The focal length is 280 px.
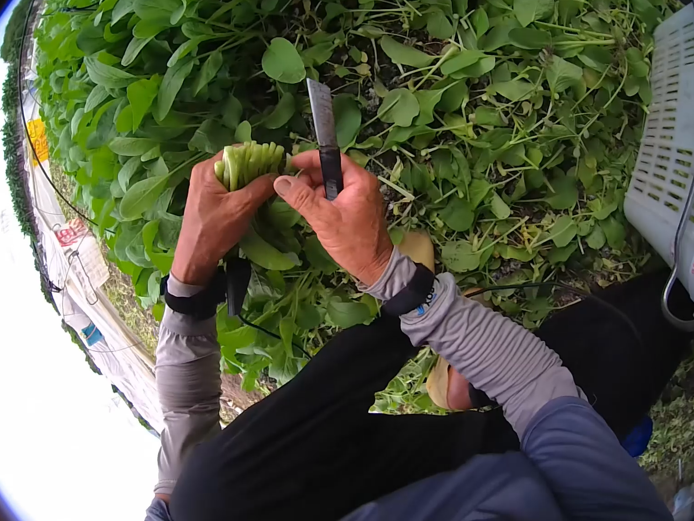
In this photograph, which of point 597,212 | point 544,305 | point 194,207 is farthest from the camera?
point 544,305

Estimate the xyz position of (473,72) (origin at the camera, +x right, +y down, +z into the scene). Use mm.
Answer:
(154, -231, 261)

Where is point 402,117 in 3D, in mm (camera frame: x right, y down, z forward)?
(79, -205, 359)

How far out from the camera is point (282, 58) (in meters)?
0.278

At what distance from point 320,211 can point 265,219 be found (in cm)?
10.8

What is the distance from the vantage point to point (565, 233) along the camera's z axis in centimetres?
32.4

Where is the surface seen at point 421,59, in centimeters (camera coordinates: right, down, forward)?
(9.7, -26.7, 29.2)

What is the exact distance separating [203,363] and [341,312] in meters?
0.213

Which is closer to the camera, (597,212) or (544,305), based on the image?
(597,212)

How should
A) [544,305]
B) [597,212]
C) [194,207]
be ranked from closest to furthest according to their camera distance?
1. [194,207]
2. [597,212]
3. [544,305]

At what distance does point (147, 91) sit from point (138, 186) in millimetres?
150

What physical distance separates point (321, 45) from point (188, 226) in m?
0.347

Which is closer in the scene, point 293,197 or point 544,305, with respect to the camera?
point 293,197

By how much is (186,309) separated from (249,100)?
0.398 metres

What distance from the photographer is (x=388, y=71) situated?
0.341m

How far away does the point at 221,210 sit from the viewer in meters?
0.234

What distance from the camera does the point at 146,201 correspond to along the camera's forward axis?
1.166 feet

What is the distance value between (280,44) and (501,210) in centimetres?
38.4

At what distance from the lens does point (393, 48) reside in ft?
0.945

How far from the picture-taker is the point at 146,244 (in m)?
0.386

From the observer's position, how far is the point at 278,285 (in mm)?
378

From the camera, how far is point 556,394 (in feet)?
0.652
